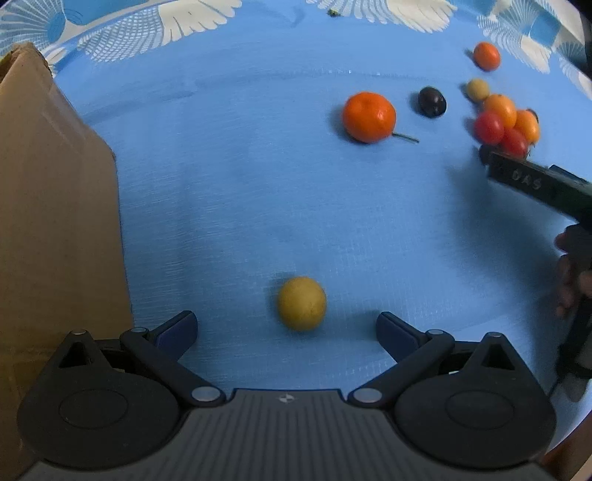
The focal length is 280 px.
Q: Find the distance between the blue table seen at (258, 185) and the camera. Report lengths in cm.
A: 17.6 centimetres
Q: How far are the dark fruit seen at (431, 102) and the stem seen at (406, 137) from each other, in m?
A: 0.046 metres
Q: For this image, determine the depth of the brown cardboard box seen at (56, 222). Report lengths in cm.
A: 9.9 centimetres
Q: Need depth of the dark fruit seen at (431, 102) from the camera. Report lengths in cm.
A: 18.3 centimetres
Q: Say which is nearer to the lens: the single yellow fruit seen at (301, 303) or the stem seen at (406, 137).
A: The single yellow fruit
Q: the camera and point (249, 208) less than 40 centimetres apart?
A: Yes
